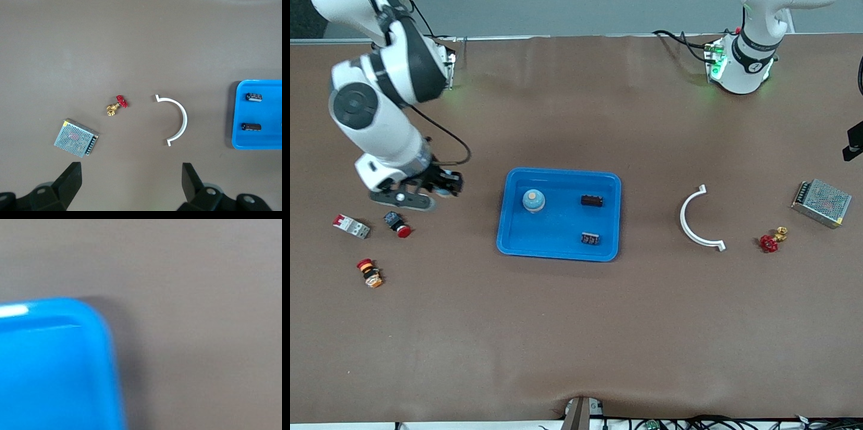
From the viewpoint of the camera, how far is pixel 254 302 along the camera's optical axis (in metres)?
0.352

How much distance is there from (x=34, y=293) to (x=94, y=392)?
0.099 meters

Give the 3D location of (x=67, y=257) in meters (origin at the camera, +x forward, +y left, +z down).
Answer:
(0.380, 0.059, -0.055)

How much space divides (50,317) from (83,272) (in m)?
0.050

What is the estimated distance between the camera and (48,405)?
0.392m

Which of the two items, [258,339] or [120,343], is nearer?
[258,339]

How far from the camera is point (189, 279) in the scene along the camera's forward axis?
1.184 feet

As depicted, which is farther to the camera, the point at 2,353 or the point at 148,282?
the point at 2,353

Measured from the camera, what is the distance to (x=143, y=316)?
37.2 cm

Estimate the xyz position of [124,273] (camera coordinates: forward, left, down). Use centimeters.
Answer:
(37.1, 1.2, -4.2)

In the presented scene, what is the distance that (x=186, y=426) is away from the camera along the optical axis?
37.3cm

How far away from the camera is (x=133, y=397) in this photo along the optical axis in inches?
14.95

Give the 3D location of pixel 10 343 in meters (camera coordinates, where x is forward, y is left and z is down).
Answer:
(0.393, 0.111, 0.018)

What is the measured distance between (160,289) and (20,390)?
15.4 cm

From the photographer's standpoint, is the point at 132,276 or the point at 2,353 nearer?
the point at 132,276

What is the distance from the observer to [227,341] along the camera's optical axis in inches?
14.15

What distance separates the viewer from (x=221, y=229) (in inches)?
13.87

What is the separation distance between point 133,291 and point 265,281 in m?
0.112

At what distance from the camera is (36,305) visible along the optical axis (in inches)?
13.85

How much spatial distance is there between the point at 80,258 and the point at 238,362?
0.525 feet

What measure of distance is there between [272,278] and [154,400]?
5.82 inches
